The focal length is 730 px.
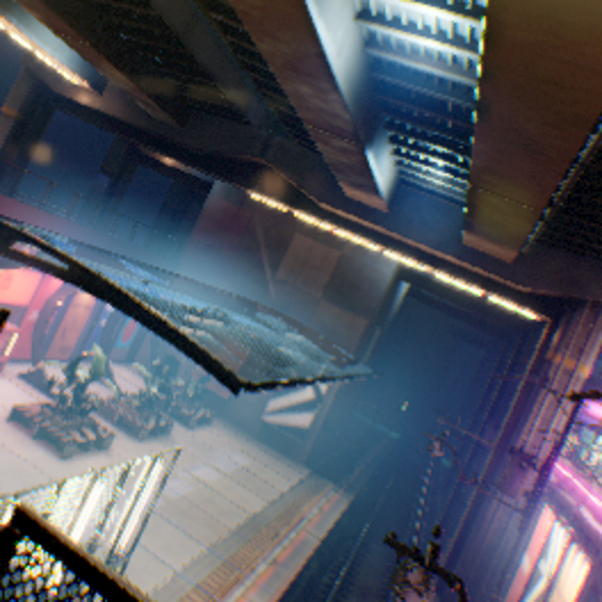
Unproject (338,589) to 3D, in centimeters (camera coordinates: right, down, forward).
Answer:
(103, 1103, 3254)

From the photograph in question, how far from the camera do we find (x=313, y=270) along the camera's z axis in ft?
151

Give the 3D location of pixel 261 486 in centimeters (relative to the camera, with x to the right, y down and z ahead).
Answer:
(-218, 817, 3588)

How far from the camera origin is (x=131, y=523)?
14.3 meters

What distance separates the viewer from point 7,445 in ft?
78.2

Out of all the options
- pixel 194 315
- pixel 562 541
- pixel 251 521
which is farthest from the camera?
pixel 251 521

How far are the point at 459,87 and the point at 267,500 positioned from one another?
21.0 m

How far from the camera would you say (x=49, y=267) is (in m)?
16.3

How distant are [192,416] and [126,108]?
54.6 ft

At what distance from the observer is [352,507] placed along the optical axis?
45.6m

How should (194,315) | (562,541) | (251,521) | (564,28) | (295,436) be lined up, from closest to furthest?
(564,28) → (194,315) → (562,541) → (251,521) → (295,436)

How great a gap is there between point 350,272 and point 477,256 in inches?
479

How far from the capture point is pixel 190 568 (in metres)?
23.2

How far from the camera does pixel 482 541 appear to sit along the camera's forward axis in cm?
3391

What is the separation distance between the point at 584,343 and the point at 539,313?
7.26 feet

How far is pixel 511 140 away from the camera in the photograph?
1739cm

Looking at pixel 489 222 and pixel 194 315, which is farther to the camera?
pixel 489 222

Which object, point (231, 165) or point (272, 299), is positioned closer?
point (231, 165)

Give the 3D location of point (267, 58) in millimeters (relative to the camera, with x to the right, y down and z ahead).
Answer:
(-841, -6338, 18461)

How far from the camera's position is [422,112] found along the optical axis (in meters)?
22.2

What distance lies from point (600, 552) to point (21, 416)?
18429 millimetres

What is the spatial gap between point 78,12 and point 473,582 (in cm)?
2757

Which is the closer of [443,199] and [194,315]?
[194,315]
